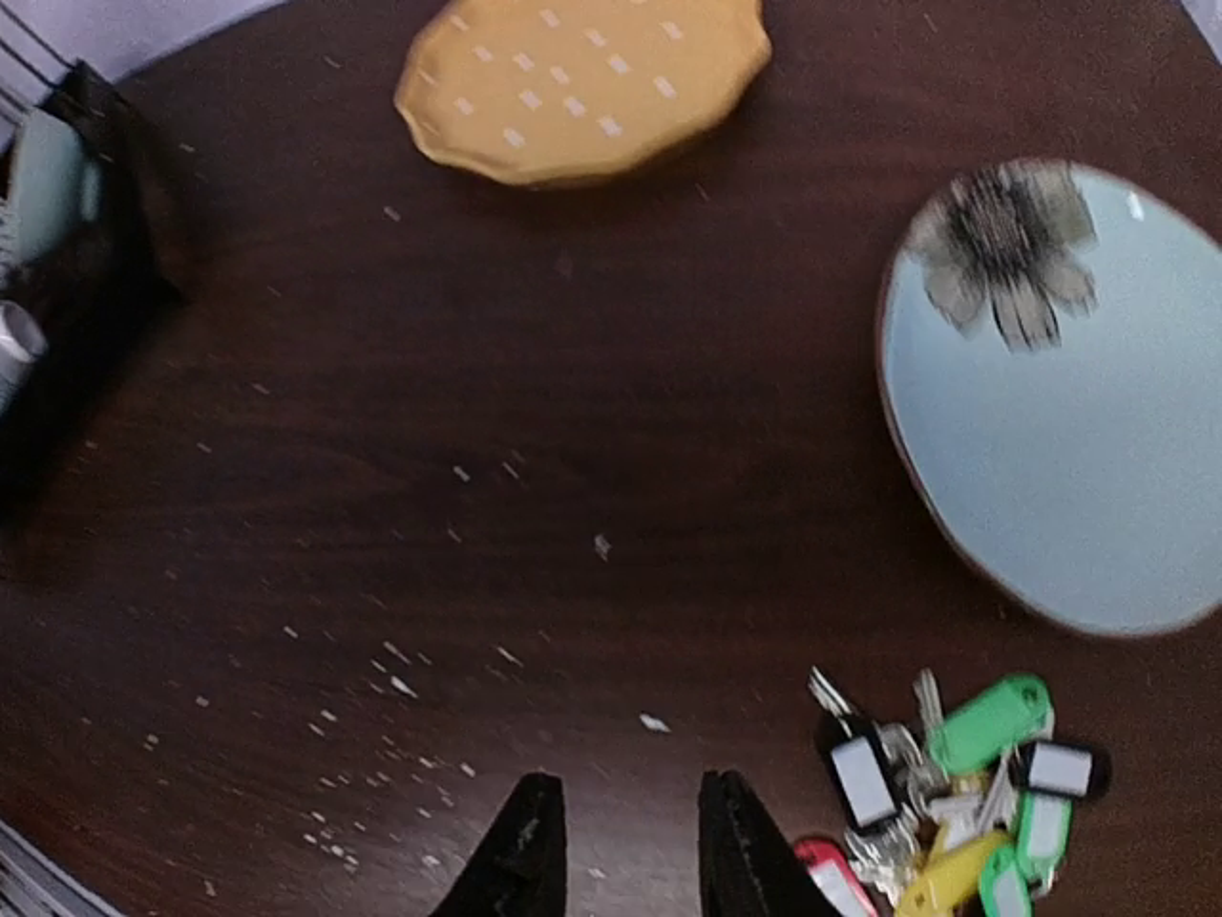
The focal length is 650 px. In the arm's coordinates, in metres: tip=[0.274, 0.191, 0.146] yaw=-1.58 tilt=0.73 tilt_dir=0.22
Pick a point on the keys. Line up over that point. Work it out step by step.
Keys: at (946, 791)
Going straight down, the gripper lands at: (705, 716)
Offset right in the picture ≈ 0.086 m
Offset up in the picture ≈ -0.034 m
Picture right, in the arm's axes = (cos(yaw), sin(yaw)) = (cos(-1.58), sin(-1.58)) = (-0.009, -1.000)
Picture up, in the arm's axes = (-sin(yaw), cos(yaw)) = (1.000, -0.009)
Move = offset right * picture right + offset up * picture up = 0.086 * (-0.009, -1.000) + (-0.034) * (1.000, -0.009) = (-0.035, -0.086) m
Target = tip + move = (0.274, 0.191) + (-0.035, -0.086) = (0.239, 0.105) m
Length of the move = sqrt((-0.035)^2 + (-0.086)^2) = 0.093 m
Lined up to begin with (within 0.02 m)? 0.093 >= 0.02, so no
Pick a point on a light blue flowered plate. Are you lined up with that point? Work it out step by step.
Light blue flowered plate: at (1070, 423)
Going straight down, the gripper lands at: (705, 716)
Offset right in the picture ≈ 0.150 m
Offset up in the picture ≈ 0.096 m
Picture right, in the arm's axes = (cos(yaw), sin(yaw)) = (cos(-1.58), sin(-1.58)) = (-0.009, -1.000)
Picture up, in the arm's axes = (-sin(yaw), cos(yaw)) = (1.000, -0.009)
Move = offset right * picture right + offset up * picture up = 0.150 * (-0.009, -1.000) + 0.096 * (1.000, -0.009) = (0.095, -0.151) m
Target = tip + move = (0.274, 0.191) + (0.095, -0.151) = (0.369, 0.040) m
Length of the move = sqrt(0.095^2 + (-0.151)^2) = 0.178 m
Lined up (within 0.02 m)? 0.178 >= 0.02, so no
